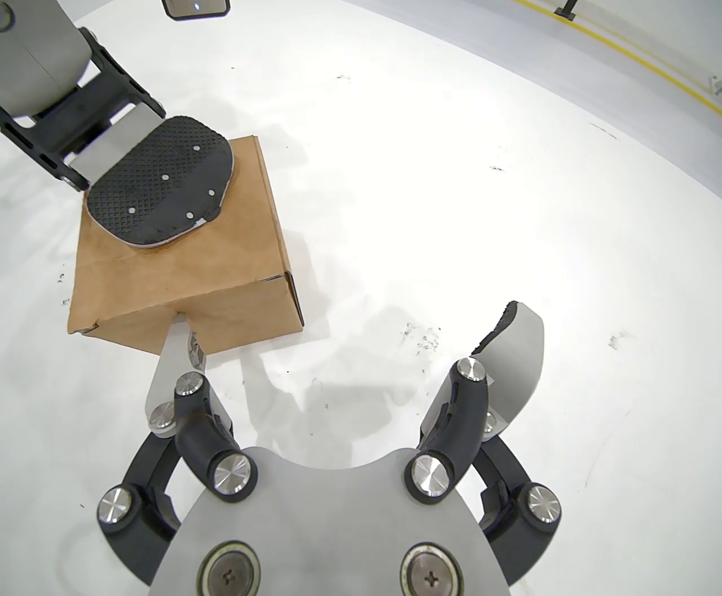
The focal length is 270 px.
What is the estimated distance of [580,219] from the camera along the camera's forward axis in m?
0.21

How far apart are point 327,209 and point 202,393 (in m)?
0.16

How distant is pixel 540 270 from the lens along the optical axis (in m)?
0.20

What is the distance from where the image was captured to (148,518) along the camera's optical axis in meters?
0.06

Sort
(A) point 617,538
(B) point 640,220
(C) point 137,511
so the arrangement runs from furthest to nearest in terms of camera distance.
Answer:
(B) point 640,220 > (A) point 617,538 > (C) point 137,511

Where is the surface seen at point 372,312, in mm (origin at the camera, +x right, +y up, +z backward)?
(15, -14, -181)

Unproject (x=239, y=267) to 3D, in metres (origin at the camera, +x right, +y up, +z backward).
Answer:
(-0.042, 0.009, -0.105)

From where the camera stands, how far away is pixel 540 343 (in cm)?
7.7

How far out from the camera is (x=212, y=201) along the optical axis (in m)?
0.11

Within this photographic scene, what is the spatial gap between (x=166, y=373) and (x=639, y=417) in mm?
266

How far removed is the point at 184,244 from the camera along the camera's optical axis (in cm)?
10.8

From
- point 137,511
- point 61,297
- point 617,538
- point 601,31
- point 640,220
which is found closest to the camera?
point 137,511

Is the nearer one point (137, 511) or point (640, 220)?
point (137, 511)

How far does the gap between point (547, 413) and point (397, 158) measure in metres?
0.21

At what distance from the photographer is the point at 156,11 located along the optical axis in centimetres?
30.1

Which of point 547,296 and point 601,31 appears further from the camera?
point 601,31

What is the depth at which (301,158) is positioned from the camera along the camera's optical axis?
225 mm

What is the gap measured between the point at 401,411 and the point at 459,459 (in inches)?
4.19

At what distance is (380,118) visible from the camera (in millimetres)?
245

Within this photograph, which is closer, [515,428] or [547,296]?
[515,428]

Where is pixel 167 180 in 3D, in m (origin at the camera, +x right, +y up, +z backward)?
(-0.072, 0.045, -0.108)

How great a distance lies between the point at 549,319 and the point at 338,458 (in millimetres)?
166

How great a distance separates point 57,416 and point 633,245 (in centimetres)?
42.6
